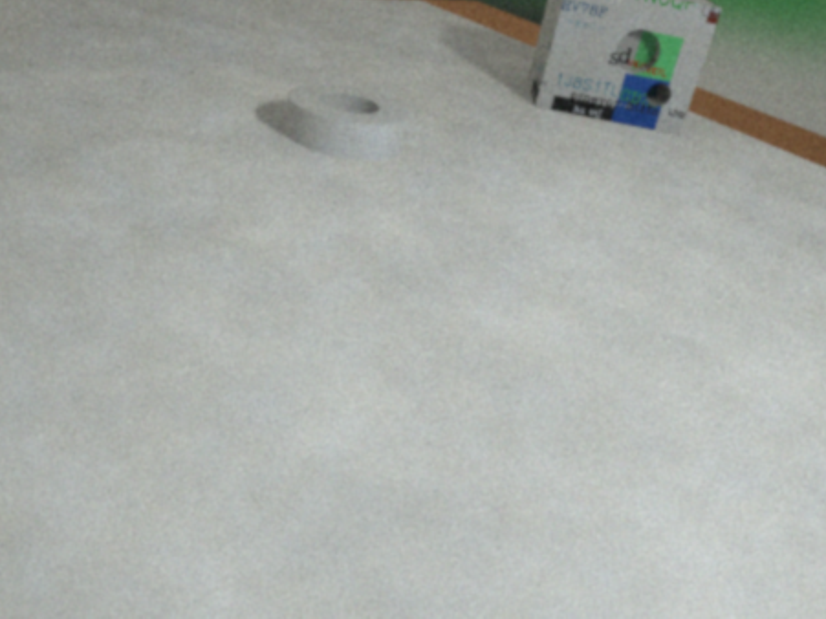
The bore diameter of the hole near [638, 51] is 2.8 centimeters.
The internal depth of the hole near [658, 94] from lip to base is 2.3 centimeters.
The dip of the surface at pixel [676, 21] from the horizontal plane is 90 deg.
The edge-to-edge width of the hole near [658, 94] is 1.6 centimeters.
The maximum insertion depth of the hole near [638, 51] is 1.2 centimeters.
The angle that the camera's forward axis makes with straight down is 62 deg.
